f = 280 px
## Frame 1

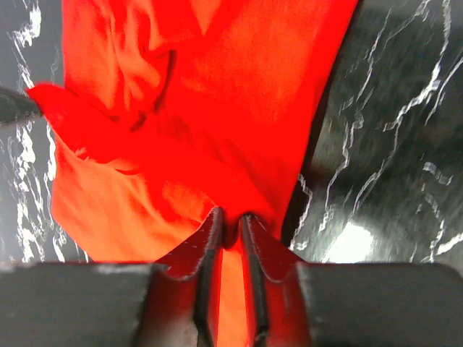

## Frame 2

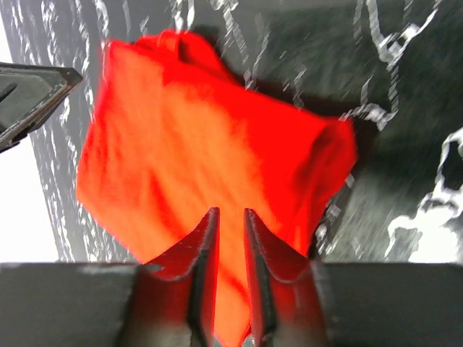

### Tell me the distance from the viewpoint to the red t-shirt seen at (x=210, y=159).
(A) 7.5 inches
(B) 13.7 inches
(A) 7.5 inches

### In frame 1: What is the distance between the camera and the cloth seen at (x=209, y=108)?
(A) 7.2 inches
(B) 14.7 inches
(A) 7.2 inches

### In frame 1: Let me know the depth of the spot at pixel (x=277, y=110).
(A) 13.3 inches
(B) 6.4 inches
(B) 6.4 inches

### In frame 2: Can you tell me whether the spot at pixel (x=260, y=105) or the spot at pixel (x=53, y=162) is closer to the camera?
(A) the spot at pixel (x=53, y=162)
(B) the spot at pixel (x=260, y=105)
(B) the spot at pixel (x=260, y=105)

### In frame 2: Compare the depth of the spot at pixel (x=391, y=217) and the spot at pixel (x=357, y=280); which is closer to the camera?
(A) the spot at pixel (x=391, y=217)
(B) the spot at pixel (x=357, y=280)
(B) the spot at pixel (x=357, y=280)

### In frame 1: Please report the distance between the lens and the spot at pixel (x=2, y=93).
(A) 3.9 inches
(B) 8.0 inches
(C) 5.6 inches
(B) 8.0 inches

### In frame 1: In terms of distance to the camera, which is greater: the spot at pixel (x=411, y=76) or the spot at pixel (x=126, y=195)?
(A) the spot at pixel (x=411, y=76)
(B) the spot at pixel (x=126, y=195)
(B) the spot at pixel (x=126, y=195)

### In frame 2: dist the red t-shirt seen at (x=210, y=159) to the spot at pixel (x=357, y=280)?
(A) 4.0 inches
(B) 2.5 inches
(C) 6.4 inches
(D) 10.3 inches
(C) 6.4 inches

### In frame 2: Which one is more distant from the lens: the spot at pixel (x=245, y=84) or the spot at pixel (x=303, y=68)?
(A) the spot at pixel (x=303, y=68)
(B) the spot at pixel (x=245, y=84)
(B) the spot at pixel (x=245, y=84)

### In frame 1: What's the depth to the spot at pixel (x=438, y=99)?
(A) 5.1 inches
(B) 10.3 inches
(A) 5.1 inches

